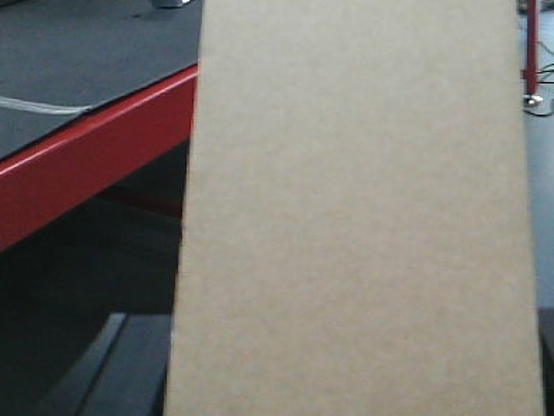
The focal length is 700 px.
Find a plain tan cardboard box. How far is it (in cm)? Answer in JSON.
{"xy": [356, 191], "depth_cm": 8.9}
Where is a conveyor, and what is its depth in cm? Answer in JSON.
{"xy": [23, 77], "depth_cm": 128.9}
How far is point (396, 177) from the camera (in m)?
0.089
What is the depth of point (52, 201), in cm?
97.9
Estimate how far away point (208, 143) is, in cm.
9.2
